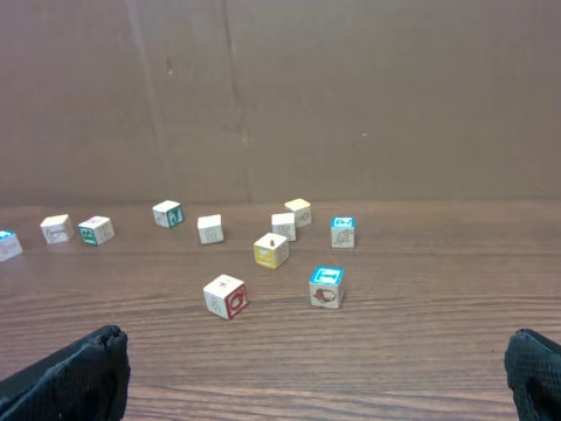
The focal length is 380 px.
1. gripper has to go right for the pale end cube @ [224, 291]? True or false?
False.
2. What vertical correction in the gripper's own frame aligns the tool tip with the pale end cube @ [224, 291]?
160 millimeters down.
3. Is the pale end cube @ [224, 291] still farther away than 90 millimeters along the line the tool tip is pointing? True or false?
True.
